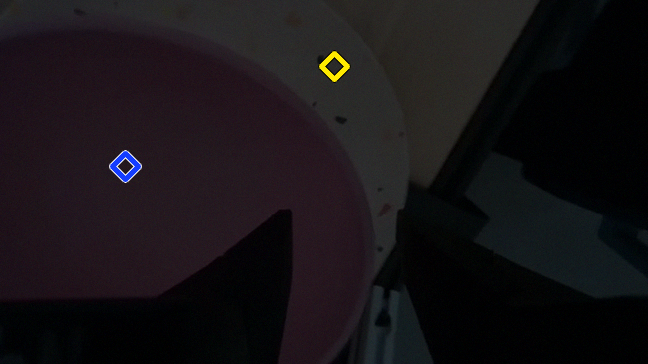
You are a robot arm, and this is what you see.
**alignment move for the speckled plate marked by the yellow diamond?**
Shift it 0.001 metres left and 0.043 metres up.

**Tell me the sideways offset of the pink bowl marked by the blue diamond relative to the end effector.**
About 0.101 metres left, I think.

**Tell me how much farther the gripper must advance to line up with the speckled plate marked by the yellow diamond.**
0.079 metres more.

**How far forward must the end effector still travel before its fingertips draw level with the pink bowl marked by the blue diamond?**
Around 0.064 metres forward.

